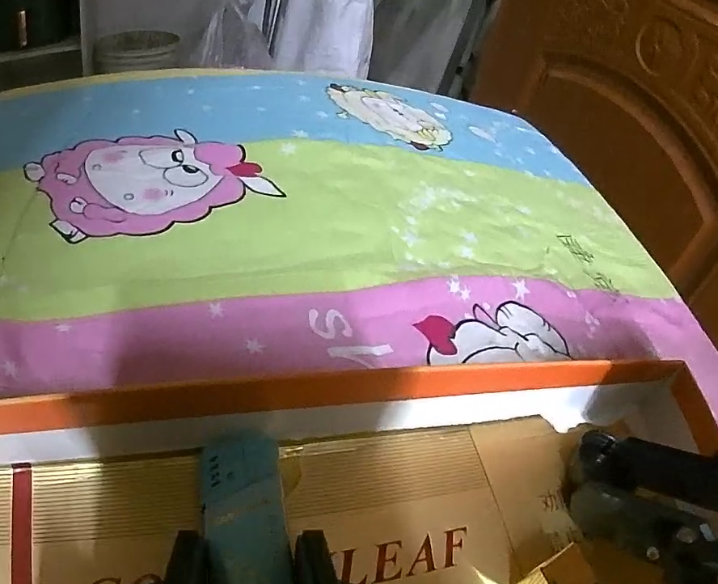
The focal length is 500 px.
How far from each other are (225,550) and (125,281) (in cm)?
11.6

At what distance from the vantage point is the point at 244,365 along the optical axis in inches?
6.39

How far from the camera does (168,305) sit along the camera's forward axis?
6.87 inches

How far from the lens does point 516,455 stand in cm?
16.5

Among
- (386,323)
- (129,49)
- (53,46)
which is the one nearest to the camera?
(386,323)

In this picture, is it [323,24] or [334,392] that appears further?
[323,24]

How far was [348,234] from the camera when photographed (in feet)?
0.761

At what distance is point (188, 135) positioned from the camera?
0.896 feet

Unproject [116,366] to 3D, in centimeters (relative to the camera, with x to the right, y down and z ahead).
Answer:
(-8.0, 2.2, 14.9)

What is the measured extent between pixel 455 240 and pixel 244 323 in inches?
4.99

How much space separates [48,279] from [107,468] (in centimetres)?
9.2

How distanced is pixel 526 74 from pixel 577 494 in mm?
885

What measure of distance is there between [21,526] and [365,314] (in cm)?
14.3

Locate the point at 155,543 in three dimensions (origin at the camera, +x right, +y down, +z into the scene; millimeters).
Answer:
(-52, 65, 110)

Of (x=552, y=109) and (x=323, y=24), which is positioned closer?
(x=552, y=109)

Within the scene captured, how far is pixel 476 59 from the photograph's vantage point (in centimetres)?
99.5

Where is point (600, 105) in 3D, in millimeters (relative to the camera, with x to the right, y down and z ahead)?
(389, -313, 686)

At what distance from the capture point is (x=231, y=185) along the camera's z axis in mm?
241

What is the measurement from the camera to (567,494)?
16.0cm

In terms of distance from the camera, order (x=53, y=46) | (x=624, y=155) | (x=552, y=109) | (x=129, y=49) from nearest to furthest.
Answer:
1. (x=624, y=155)
2. (x=552, y=109)
3. (x=53, y=46)
4. (x=129, y=49)

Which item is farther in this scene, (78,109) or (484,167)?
(484,167)

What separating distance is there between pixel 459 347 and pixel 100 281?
144mm

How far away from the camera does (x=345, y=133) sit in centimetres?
31.5
